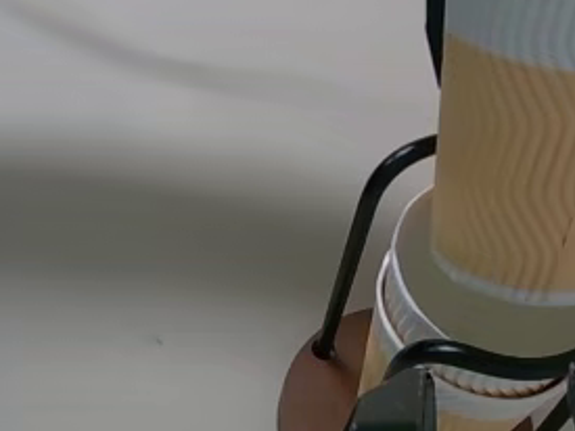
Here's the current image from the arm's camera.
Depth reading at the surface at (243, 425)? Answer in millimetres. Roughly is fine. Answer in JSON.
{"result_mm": 308}
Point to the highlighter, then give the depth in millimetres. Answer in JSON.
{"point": null, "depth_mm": null}
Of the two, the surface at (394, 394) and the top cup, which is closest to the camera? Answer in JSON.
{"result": "surface at (394, 394)"}
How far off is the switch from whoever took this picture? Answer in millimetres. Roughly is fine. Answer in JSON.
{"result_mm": null}
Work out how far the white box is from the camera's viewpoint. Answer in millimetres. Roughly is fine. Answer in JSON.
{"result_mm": null}
